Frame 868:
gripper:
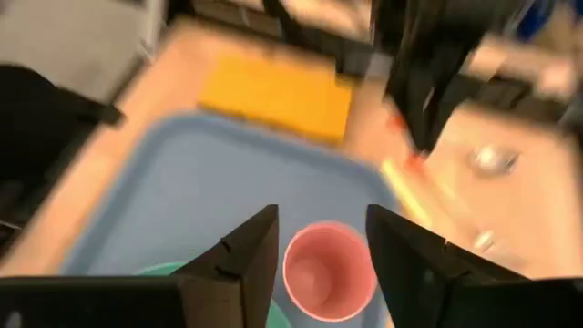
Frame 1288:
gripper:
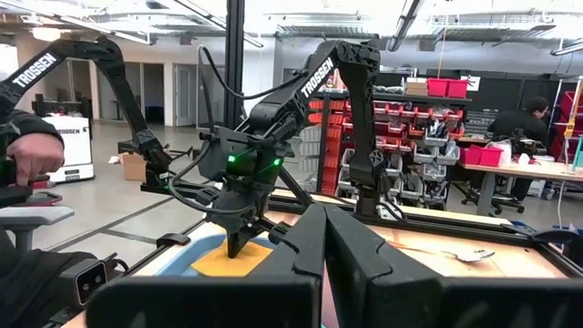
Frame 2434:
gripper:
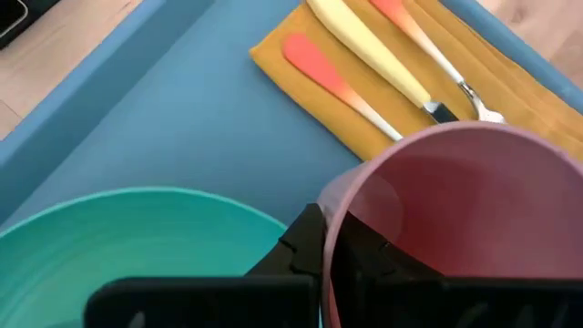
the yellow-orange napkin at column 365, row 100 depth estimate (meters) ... 0.19
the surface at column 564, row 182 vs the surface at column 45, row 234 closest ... surface at column 564, row 182
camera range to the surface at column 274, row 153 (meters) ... 0.19
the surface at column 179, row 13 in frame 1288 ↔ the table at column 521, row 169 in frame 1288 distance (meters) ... 4.68
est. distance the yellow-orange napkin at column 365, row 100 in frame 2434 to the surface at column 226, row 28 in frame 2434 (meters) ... 0.10
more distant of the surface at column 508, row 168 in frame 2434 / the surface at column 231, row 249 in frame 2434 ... surface at column 231, row 249 in frame 2434
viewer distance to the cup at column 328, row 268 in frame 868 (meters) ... 0.35
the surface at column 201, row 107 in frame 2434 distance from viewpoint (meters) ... 0.19
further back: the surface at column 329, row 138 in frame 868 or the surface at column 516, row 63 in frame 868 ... surface at column 516, row 63 in frame 868
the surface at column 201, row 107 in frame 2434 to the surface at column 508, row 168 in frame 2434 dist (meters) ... 0.16
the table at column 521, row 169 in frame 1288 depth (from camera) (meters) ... 1.95
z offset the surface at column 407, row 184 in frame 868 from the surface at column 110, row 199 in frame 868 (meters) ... 0.09
